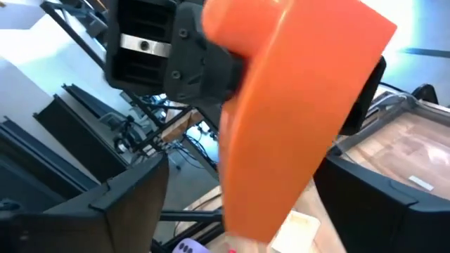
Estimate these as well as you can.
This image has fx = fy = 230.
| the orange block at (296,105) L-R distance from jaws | 1.2 centimetres to the right |
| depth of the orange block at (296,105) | 7.1 centimetres |
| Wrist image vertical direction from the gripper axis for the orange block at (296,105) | up |
